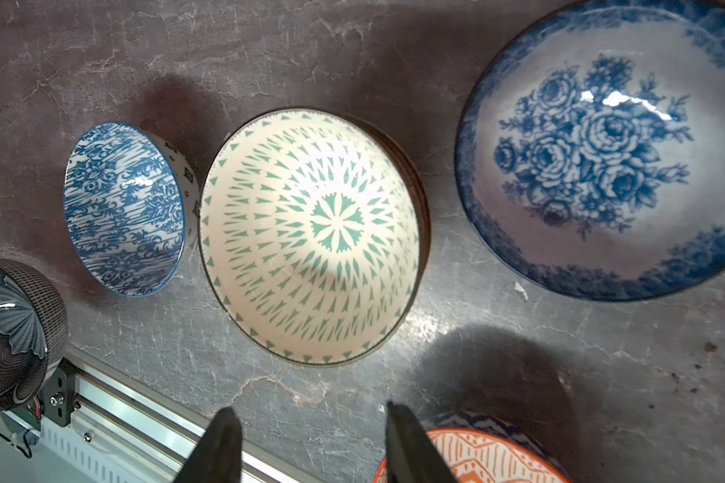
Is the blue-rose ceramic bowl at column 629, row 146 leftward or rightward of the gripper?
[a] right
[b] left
a
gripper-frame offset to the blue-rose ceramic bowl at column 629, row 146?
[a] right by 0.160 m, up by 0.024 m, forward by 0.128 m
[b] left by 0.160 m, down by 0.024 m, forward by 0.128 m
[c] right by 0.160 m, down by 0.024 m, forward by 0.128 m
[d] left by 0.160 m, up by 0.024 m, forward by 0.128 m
a
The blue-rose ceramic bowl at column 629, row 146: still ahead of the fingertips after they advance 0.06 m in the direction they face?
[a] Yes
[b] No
a
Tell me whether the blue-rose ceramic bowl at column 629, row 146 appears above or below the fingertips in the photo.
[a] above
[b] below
a
